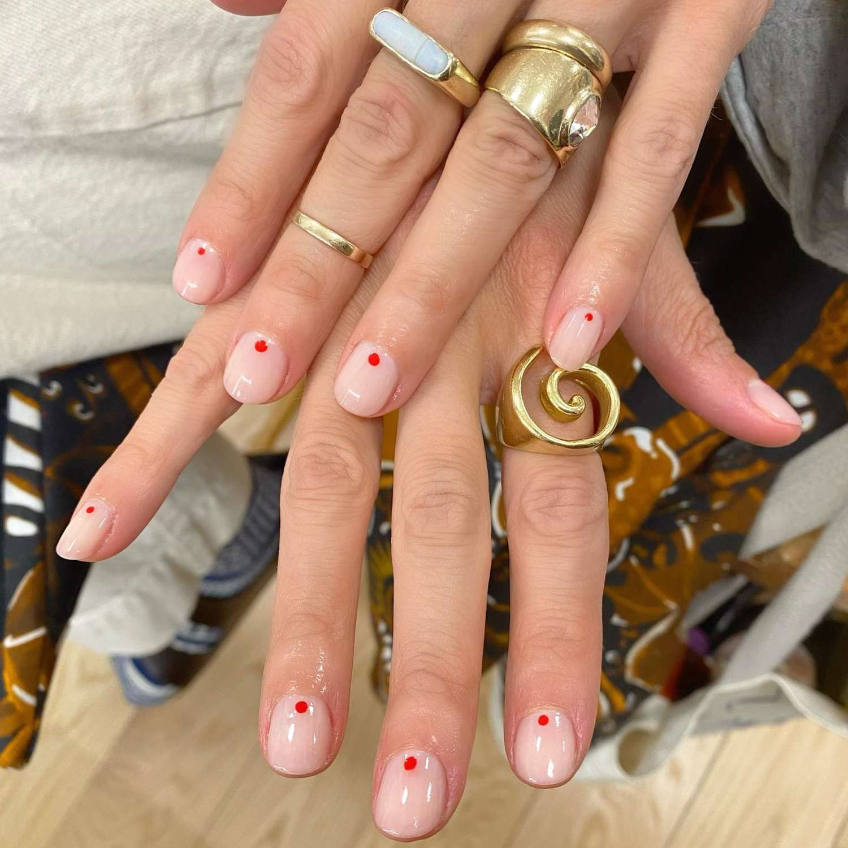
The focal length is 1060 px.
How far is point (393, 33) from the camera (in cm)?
18.4
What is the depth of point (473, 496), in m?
0.18
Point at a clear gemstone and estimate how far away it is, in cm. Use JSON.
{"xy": [584, 121], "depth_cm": 18.4}
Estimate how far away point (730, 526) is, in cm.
24.3
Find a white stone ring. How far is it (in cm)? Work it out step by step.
Location: (425, 56)
Edge pixels: (374, 15), (479, 98)
Size in pixels = sqrt((479 - 374)^2 + (98 - 15)^2) = 134 px
True size ≈ 2.3 cm
Depth = focal length * true size / size in pixels = 1060 * 2.3 / 134 = 18.2 cm
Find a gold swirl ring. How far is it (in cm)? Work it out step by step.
Location: (554, 407)
Edge pixels: (495, 414), (621, 403)
Size in pixels = sqrt((621 - 495)^2 + (414 - 403)^2) = 126 px
True size ≈ 2.3 cm
Depth = focal length * true size / size in pixels = 1060 * 2.3 / 126 = 19.3 cm
